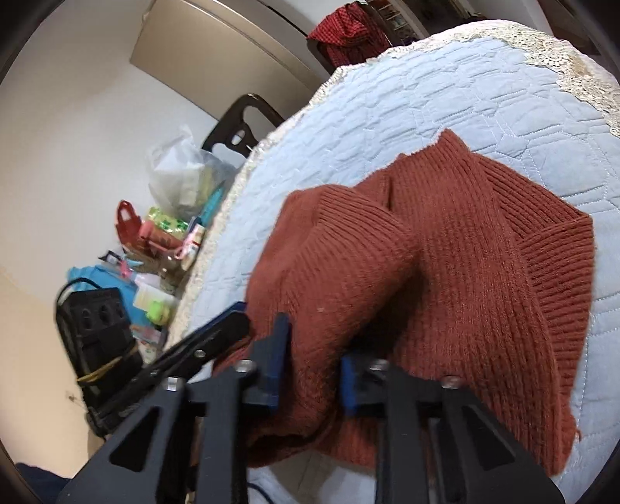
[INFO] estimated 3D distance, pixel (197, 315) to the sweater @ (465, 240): 14.4 inches
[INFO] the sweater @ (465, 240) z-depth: 3.8 inches
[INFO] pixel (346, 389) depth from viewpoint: 2.8 inches
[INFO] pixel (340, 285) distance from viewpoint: 3.8 inches
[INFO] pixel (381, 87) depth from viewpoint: 10.6 inches
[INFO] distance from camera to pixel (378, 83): 11.2 inches
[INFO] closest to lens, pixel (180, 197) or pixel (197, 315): pixel (197, 315)
